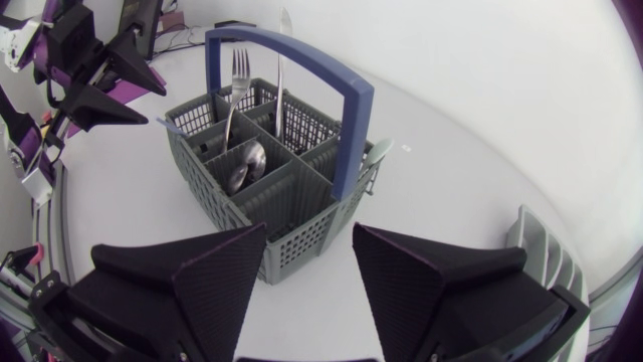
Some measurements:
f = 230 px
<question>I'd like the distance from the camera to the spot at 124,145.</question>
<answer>Roughly 34.7 centimeters.</answer>
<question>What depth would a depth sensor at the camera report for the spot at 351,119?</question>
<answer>12.9 centimeters from the camera.</answer>
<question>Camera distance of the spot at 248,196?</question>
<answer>19.1 centimeters.</answer>
